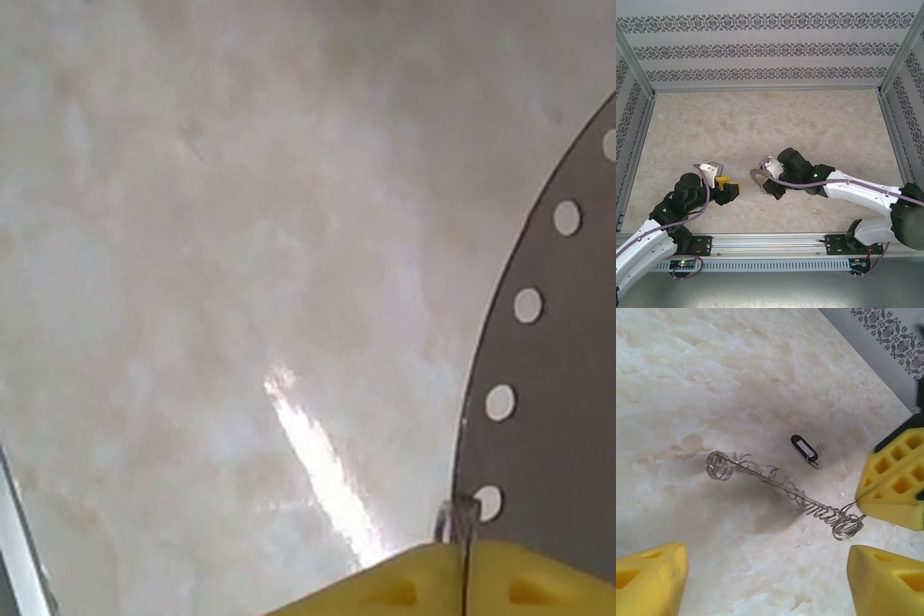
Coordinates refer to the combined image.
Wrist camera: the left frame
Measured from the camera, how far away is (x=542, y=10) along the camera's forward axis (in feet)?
0.765

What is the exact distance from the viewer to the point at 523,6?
236 mm

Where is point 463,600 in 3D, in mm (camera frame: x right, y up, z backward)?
(13, -24, -79)

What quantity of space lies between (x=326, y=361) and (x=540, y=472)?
0.117 meters

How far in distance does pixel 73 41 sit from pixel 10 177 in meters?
0.046

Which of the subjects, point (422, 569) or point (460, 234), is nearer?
point (422, 569)

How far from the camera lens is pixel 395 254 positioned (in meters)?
0.237

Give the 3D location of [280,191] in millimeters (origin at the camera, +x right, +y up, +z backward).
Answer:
(-7, 31, -257)

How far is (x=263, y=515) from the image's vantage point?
0.238 metres

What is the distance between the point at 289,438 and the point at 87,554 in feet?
0.205

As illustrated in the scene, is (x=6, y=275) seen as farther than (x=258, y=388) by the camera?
Yes

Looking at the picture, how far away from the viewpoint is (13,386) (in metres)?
0.283

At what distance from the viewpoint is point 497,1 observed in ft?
0.786

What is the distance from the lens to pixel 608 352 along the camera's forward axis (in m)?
0.126

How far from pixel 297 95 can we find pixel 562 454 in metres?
0.161

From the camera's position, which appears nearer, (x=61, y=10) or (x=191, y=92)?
(x=191, y=92)

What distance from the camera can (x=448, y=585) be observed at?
0.268 ft

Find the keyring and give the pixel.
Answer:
[588, 280]
